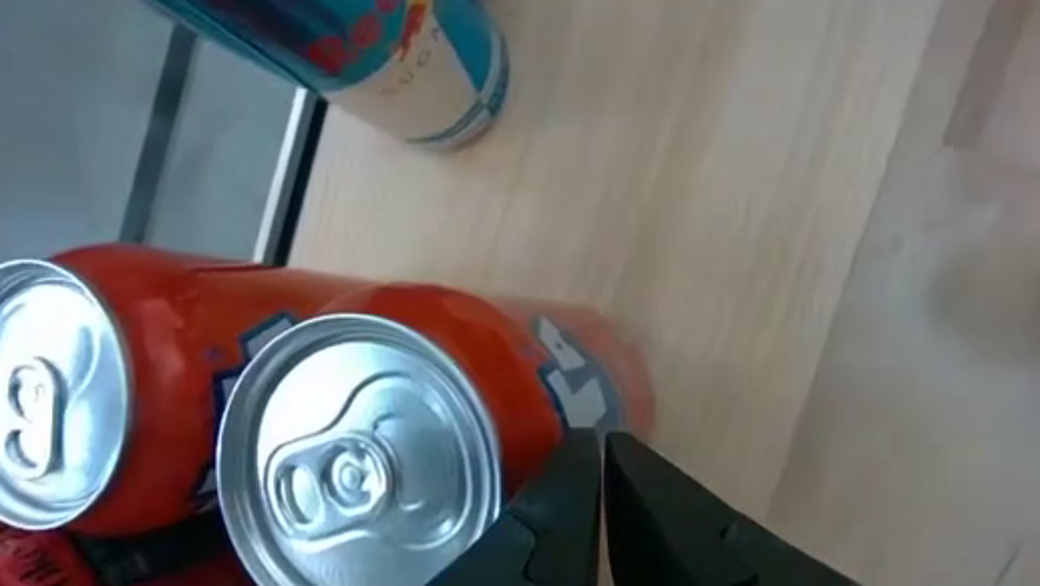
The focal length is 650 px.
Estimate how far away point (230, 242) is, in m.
1.339
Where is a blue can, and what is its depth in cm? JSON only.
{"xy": [381, 39], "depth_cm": 15.9}
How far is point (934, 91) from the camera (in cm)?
22.5
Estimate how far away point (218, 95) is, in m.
1.345
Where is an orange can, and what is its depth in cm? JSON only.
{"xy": [103, 339], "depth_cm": 12.4}
